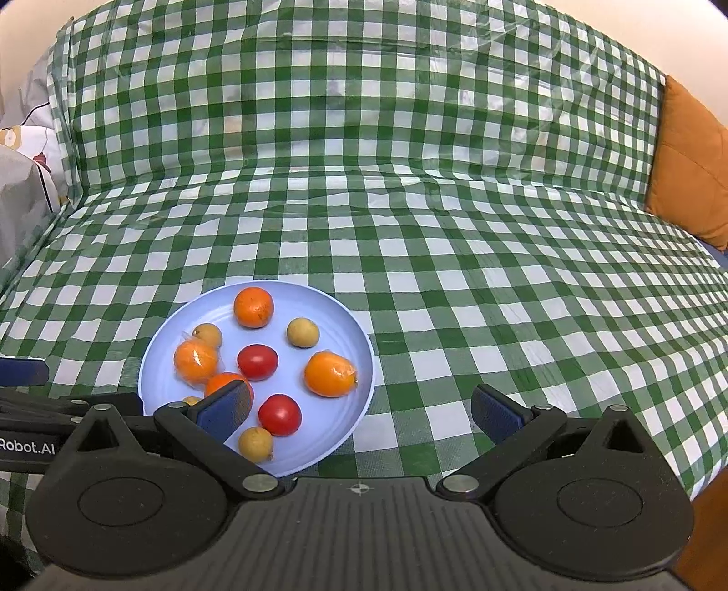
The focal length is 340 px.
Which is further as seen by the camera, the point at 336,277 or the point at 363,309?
the point at 336,277

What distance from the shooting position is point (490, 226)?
48.3cm

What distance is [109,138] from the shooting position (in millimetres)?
457

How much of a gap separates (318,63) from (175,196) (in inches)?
13.07

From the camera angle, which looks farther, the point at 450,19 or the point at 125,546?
the point at 450,19

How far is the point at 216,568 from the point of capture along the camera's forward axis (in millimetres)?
34

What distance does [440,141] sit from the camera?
1.911 feet

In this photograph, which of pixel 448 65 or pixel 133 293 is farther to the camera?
pixel 448 65

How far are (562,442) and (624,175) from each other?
0.915 metres

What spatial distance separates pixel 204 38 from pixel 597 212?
83.9 centimetres

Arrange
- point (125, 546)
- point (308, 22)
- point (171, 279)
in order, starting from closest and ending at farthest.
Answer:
point (125, 546) < point (171, 279) < point (308, 22)

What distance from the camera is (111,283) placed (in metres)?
0.342

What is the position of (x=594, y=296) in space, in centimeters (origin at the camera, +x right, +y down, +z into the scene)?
(32.8, -1.2, 39.6)

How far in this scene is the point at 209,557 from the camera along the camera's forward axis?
0.036m

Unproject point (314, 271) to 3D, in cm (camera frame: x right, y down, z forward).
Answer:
(-5.2, -3.7, 38.0)

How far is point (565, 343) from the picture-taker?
32.3 centimetres

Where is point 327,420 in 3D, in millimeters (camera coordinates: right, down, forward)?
(-25, 88, 250)

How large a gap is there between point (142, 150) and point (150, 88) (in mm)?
121

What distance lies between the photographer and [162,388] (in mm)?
249

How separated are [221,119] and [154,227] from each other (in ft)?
0.777

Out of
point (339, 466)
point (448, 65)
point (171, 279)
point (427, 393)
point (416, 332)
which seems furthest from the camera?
point (448, 65)

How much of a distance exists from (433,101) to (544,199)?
281 millimetres

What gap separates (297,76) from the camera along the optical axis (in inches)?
19.09
